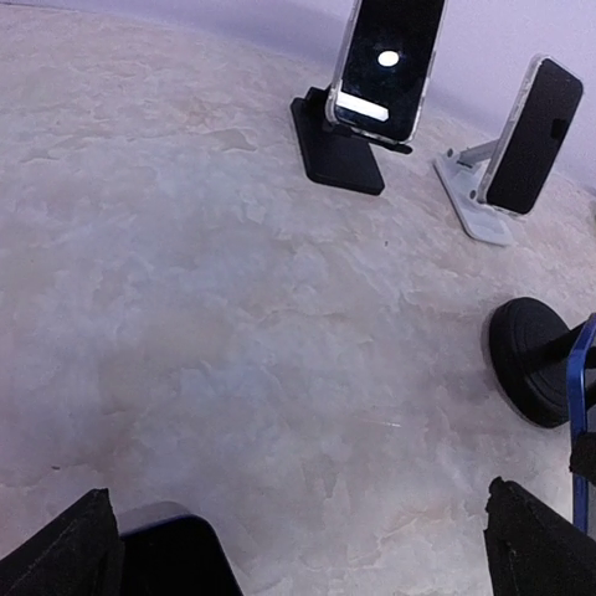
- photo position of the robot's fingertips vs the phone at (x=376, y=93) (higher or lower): lower
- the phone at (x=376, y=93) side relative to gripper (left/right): right
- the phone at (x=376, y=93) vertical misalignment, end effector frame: up 0.093 meters
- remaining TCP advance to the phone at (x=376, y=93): 0.273 meters
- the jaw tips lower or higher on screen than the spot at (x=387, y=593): higher
